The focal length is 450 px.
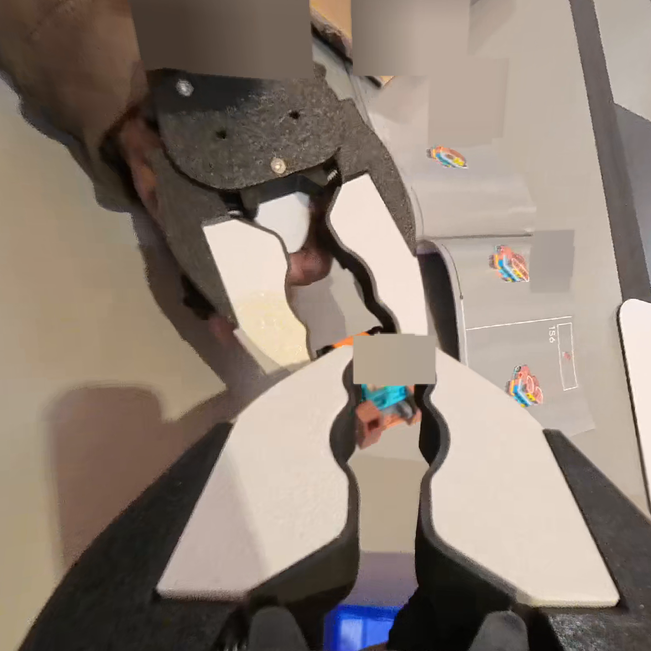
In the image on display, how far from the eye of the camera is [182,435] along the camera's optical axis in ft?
0.828

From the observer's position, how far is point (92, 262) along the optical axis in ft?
0.910

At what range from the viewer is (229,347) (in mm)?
279

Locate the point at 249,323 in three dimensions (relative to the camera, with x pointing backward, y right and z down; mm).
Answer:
(-180, -28, 1)

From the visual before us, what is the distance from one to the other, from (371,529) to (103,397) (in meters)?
0.167

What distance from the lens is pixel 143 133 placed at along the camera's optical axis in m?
0.228

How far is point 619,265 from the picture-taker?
0.428 m

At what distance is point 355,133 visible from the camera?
0.661ft

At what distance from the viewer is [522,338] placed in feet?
1.068

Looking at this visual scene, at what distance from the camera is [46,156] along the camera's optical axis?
29.5cm

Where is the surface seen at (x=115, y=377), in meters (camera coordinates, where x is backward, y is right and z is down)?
(-0.256, -0.110, 0.031)

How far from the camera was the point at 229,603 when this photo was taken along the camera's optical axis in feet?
0.198

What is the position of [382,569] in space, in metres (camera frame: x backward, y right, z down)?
(-0.251, 0.035, 0.149)

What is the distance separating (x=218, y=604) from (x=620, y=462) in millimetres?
388

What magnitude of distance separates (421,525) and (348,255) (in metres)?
0.141
